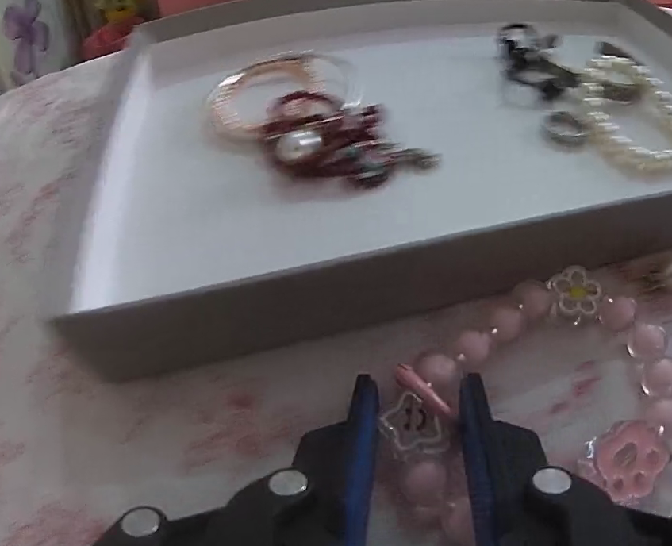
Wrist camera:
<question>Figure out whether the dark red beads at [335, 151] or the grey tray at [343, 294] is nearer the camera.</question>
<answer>The grey tray.</answer>
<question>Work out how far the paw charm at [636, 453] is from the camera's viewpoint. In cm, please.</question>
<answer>10.3 cm.</answer>
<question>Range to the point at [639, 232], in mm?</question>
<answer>134 mm.</answer>
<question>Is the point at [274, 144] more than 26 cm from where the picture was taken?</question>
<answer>No.</answer>
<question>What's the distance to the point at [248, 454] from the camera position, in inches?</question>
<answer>4.9 in.</answer>
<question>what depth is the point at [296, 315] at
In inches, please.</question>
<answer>5.1 in.</answer>
